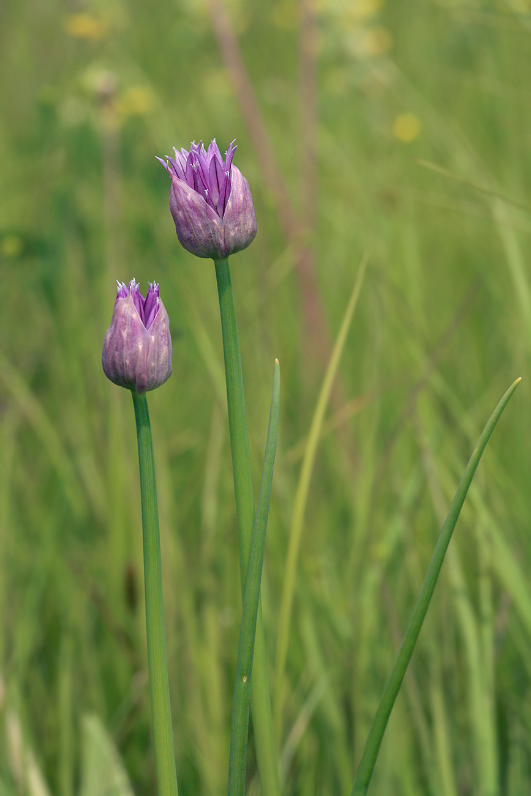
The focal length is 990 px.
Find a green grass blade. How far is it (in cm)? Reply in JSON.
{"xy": [301, 501], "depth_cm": 21.8}
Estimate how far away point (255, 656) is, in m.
0.178
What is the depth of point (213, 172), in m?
0.179
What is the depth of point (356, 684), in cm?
29.7
